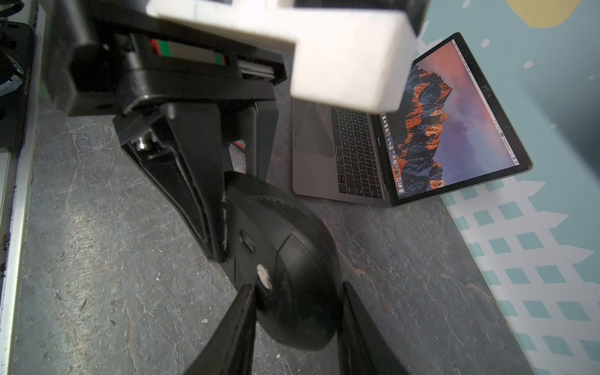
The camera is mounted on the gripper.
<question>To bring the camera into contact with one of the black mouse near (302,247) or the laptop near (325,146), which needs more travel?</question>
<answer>the laptop</answer>
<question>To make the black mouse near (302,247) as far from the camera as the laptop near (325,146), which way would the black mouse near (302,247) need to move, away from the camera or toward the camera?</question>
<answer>away from the camera</answer>
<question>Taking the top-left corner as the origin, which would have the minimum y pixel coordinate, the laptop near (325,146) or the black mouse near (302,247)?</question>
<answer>the laptop</answer>
